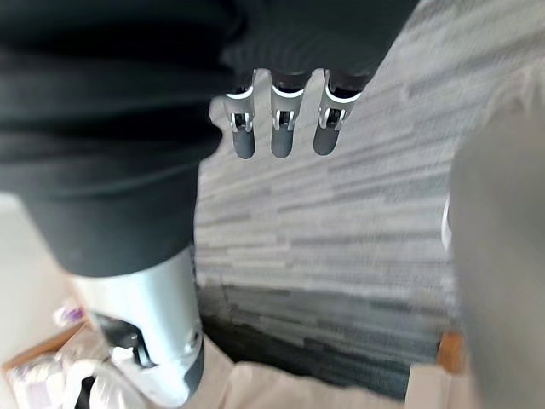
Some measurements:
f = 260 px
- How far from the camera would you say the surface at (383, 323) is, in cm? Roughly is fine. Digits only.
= 75
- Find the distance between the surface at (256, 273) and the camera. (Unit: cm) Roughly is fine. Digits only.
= 104
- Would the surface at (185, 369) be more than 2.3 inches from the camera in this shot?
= yes
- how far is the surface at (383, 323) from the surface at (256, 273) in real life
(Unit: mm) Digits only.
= 486
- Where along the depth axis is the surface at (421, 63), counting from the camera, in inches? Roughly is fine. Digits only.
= 21
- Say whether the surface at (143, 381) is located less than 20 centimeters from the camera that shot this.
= yes
